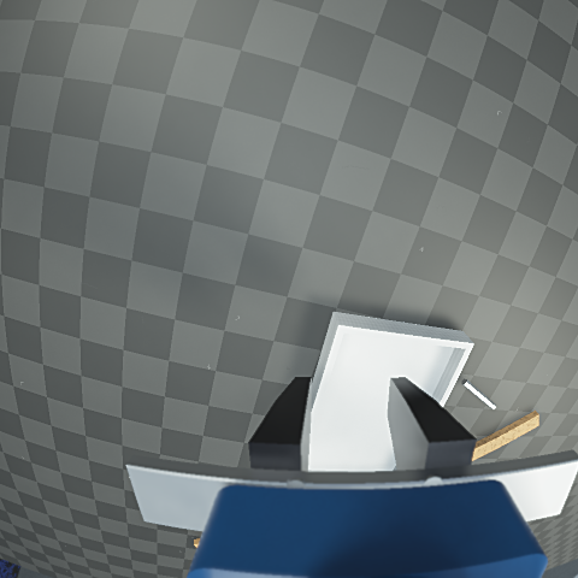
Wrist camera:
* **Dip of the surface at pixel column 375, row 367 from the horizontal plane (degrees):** 0
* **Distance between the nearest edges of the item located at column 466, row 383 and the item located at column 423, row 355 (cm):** 1.5
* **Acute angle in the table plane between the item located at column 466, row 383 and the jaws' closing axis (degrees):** 42
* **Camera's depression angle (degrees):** 65
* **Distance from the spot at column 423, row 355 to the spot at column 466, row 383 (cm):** 4.1
